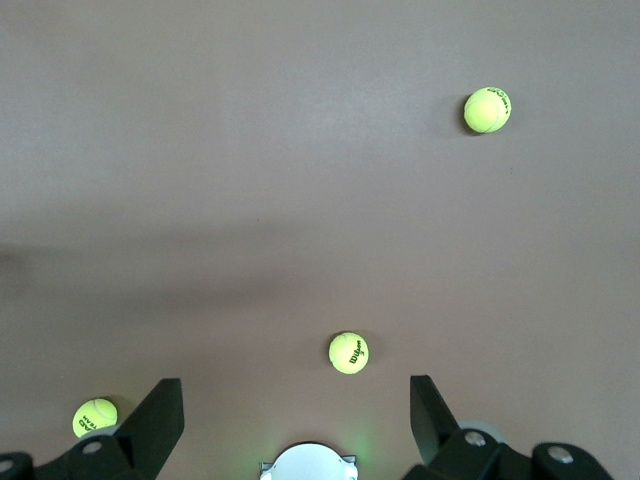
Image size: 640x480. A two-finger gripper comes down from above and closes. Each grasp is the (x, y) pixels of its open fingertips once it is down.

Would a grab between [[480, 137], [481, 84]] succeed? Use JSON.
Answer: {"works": true}

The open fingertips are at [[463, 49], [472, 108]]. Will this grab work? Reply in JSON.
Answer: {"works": false, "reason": "finger_hits_object"}

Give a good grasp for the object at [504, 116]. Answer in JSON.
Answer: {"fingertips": [[479, 82], [488, 139]]}

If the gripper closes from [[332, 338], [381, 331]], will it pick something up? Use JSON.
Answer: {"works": false, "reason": "slips"}

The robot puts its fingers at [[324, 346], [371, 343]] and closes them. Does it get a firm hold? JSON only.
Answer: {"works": true}

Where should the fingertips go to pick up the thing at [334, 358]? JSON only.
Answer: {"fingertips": [[324, 355], [372, 345]]}

